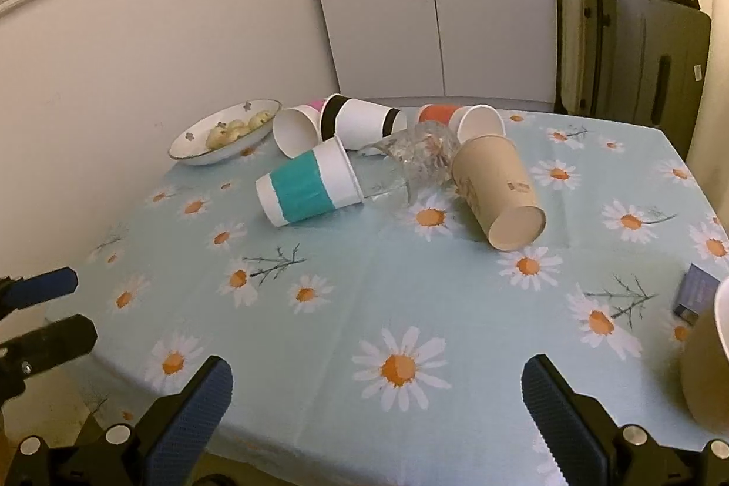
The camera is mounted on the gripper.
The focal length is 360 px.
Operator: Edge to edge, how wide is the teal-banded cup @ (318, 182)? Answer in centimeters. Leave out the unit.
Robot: 5.9
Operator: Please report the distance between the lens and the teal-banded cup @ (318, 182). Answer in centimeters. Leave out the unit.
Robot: 32.1
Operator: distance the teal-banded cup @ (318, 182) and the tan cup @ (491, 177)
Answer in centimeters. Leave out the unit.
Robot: 15.2
